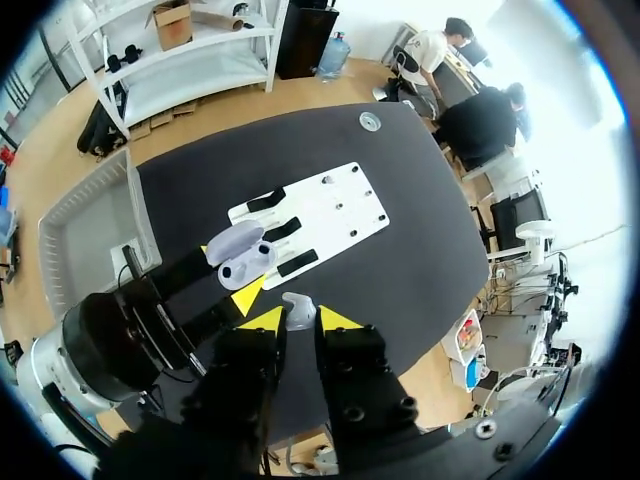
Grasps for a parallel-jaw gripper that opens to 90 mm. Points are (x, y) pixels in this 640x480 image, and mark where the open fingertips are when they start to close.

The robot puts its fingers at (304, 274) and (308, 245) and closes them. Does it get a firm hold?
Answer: Yes

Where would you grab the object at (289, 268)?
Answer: [[289, 253], [300, 274]]

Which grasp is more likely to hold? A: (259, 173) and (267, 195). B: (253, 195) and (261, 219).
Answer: B

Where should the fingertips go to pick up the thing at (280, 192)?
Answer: [[260, 193], [270, 214]]

